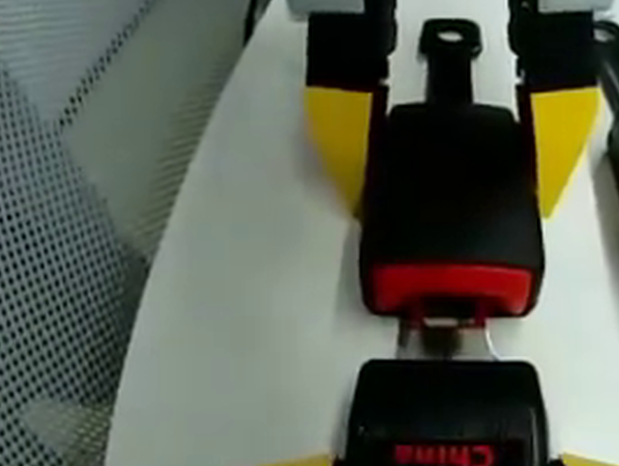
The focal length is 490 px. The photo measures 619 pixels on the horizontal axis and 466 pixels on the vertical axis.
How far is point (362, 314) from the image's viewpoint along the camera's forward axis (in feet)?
0.52

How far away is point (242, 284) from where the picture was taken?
175 mm

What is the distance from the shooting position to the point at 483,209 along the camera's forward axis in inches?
5.41

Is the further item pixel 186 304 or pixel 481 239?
pixel 186 304

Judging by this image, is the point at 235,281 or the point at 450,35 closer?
the point at 235,281

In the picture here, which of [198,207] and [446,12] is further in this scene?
[446,12]

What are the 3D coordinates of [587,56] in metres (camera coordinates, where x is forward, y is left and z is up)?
(0.127, -0.083, 0.055)

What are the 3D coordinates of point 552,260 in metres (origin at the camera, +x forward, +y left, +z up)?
(0.154, -0.083, -0.010)

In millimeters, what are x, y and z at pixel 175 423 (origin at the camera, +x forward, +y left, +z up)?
(152, 47, -62)

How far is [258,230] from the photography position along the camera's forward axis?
0.18m

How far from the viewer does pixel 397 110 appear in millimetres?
169

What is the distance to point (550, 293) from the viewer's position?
14.8 cm

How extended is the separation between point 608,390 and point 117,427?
0.16 metres

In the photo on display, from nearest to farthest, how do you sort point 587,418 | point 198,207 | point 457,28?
1. point 587,418
2. point 198,207
3. point 457,28

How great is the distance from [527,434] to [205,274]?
123 mm

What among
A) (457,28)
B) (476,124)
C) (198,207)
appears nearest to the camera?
(476,124)

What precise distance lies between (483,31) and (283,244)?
151 millimetres

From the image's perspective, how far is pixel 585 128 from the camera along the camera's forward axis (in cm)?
13.9

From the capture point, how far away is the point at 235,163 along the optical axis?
0.678ft

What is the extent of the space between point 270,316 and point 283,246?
2.7cm

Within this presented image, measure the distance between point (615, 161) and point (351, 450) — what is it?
0.458 feet

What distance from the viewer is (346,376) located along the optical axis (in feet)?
0.49

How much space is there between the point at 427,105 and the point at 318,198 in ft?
0.18
